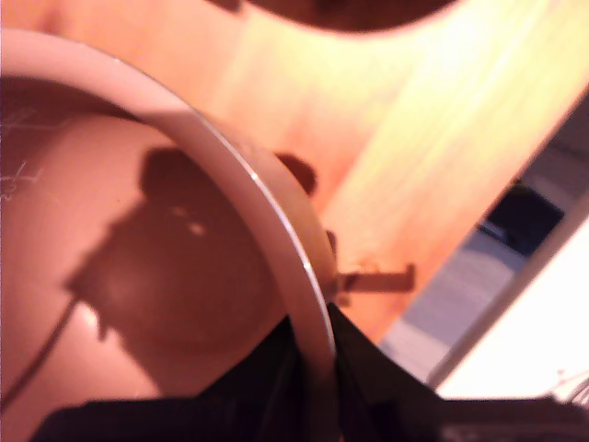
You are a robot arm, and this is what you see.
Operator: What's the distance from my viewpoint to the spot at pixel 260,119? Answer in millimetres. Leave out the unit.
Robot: 298
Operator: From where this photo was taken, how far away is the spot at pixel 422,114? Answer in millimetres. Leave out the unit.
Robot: 271
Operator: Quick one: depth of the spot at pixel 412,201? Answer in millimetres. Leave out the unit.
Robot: 291
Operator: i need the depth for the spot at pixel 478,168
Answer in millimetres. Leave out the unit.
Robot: 277
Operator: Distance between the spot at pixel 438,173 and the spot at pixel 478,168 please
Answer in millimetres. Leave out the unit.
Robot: 25
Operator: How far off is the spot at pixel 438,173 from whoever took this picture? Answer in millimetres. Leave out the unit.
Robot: 282
